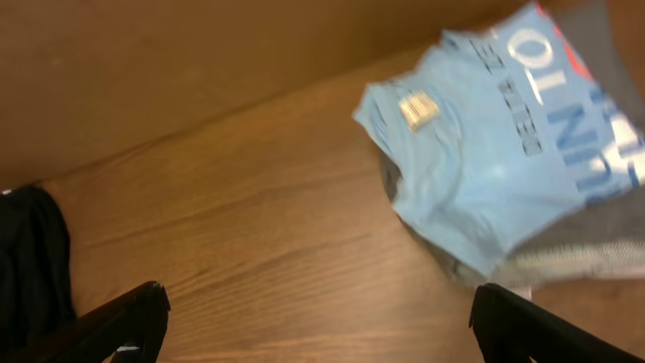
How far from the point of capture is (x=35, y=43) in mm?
348

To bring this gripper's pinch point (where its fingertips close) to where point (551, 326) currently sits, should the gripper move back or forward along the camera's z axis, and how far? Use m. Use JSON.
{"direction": "back", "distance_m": 0.029}

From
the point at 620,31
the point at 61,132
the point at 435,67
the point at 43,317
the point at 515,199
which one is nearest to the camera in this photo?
the point at 515,199

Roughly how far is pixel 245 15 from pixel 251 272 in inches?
13.64

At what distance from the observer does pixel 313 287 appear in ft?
1.482

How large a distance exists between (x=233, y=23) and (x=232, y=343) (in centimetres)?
43.0

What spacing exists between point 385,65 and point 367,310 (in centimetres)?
35.4

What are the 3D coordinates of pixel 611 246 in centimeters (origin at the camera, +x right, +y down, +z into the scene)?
(26.8, 6.1, 29.8)

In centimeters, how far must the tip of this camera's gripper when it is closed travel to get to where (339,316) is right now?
36.9

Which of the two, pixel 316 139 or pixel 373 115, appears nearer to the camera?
pixel 373 115

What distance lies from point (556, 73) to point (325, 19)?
0.260 meters

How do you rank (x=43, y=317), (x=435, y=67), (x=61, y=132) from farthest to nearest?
(x=43, y=317) > (x=61, y=132) > (x=435, y=67)

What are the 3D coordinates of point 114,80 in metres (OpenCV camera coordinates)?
(-0.270, -0.132, 0.427)

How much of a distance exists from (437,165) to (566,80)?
13.5 centimetres

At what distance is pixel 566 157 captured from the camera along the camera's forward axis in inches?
11.54

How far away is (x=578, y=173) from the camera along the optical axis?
0.951 ft

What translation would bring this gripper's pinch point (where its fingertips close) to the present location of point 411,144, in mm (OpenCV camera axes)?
(90, -69, 222)

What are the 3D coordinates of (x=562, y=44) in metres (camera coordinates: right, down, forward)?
(0.225, -0.125, 0.300)

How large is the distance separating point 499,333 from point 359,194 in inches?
15.03

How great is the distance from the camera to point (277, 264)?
47.6 cm

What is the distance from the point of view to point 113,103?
47.3 centimetres

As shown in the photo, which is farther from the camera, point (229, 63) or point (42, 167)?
point (42, 167)

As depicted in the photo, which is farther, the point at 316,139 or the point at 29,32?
the point at 316,139

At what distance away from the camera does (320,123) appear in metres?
0.508

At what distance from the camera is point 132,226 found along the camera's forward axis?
1.905 feet

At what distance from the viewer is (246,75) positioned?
480mm

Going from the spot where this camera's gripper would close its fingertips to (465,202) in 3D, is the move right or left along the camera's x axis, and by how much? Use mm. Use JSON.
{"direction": "right", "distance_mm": 146}
